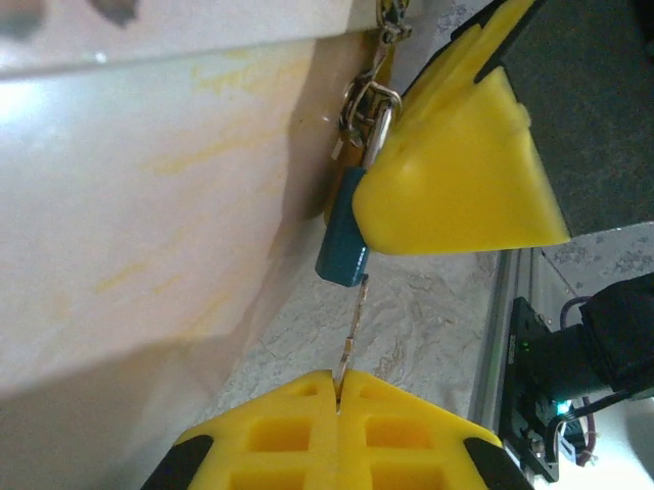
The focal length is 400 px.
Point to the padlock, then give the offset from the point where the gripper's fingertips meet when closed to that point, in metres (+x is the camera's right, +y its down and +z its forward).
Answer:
[342, 245], offset (0.001, -0.035, -0.004)

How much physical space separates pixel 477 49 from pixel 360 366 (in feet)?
0.672

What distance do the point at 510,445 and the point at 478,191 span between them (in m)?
0.326

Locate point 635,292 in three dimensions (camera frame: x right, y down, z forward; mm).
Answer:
(250, 39, 327)

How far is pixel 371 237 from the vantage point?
87mm

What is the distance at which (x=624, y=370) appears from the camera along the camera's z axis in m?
0.315

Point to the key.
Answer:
(356, 319)

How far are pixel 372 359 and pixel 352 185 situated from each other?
0.639 ft

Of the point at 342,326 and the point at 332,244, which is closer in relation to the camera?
the point at 332,244

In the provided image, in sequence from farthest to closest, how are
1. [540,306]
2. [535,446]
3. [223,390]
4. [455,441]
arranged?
[540,306]
[535,446]
[223,390]
[455,441]

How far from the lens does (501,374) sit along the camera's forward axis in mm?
369

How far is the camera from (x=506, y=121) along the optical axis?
0.072m

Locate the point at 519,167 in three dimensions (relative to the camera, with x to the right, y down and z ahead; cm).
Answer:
(3.5, -1.4, 7.4)

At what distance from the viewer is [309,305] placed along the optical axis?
0.819ft

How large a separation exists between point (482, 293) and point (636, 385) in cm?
15.1

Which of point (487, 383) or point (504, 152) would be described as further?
point (487, 383)

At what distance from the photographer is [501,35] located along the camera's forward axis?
83mm

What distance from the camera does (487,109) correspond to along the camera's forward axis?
0.072 metres

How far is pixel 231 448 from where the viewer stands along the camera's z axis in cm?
6.1
